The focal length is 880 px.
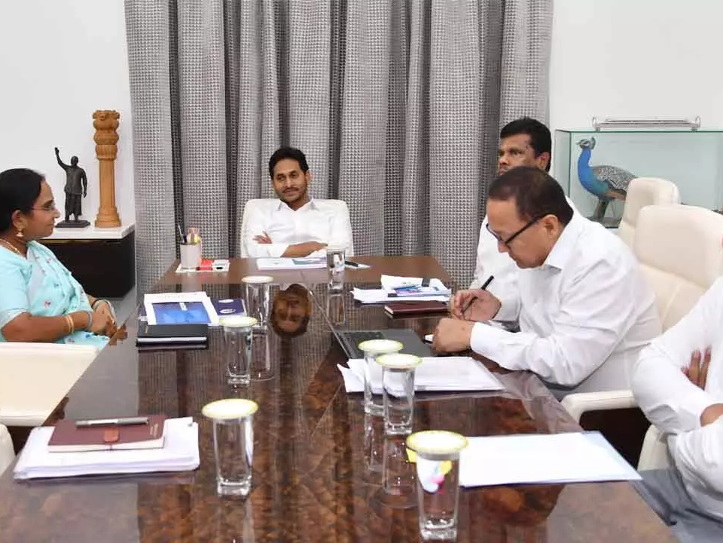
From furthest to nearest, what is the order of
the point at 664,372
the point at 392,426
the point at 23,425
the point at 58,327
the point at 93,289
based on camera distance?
the point at 93,289
the point at 58,327
the point at 23,425
the point at 664,372
the point at 392,426

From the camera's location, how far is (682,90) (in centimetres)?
420

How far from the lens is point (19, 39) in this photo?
4017 mm

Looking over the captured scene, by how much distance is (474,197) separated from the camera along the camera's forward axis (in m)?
4.08

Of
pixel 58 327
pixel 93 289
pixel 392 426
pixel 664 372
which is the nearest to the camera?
pixel 392 426

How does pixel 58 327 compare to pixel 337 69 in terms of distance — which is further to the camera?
pixel 337 69

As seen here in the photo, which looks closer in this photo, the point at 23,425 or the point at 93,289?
the point at 23,425

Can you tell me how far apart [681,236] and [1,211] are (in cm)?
198

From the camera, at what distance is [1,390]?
2436 millimetres

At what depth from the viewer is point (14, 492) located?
1.25 meters

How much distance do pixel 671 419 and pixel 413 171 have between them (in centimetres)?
259

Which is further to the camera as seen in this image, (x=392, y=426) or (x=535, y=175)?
(x=535, y=175)

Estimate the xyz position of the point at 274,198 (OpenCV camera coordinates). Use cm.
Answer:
(-39, -33, 399)

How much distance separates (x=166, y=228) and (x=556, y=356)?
8.04 feet

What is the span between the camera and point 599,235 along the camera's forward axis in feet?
7.17

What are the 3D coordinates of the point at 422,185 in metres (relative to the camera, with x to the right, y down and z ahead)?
(0.29, -0.41, 4.25)

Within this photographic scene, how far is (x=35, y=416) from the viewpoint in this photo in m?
2.03

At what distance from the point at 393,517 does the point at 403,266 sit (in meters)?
2.01

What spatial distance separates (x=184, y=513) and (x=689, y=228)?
62.8 inches

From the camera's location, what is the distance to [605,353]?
209 cm

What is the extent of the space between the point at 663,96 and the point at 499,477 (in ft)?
11.2

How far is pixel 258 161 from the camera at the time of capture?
4.10 m

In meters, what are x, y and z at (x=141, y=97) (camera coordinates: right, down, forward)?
(-0.97, -0.77, 3.92)
